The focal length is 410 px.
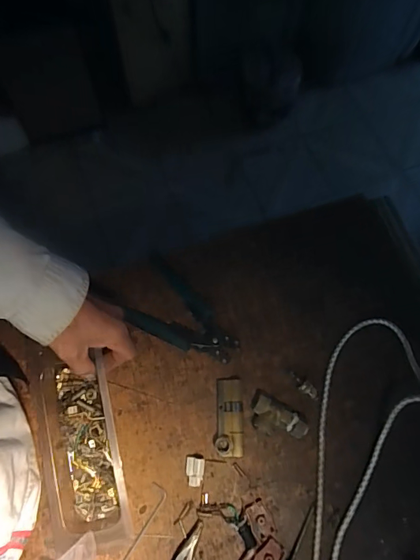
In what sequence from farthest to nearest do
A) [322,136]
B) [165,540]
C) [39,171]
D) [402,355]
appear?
[322,136] → [39,171] → [402,355] → [165,540]

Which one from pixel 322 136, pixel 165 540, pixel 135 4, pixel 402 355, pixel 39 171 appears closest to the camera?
pixel 165 540

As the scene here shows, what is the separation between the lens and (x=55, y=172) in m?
1.306

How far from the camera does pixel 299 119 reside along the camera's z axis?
1.426m

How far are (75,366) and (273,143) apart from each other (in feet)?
4.016

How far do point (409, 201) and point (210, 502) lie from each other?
131.0 cm

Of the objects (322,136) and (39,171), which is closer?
(39,171)

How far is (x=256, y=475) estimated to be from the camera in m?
0.482

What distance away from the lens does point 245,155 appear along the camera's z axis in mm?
1457

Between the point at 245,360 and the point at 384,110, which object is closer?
the point at 245,360

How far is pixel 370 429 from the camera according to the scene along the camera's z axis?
0.496 metres

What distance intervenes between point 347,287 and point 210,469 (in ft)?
0.972

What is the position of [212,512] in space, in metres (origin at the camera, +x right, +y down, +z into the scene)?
(0.003, 0.266, 0.463)

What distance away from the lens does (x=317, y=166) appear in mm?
1465

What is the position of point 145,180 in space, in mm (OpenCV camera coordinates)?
(-219, -335, 1373)

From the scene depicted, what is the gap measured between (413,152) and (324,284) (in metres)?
1.174

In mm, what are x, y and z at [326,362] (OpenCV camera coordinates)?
(150, 106, 524)

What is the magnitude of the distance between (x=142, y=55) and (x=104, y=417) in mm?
1099

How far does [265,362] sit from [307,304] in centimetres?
9.7

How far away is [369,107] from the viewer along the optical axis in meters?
1.420

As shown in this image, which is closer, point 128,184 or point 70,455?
point 70,455

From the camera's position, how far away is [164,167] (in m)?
1.382

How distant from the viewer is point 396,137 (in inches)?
57.11
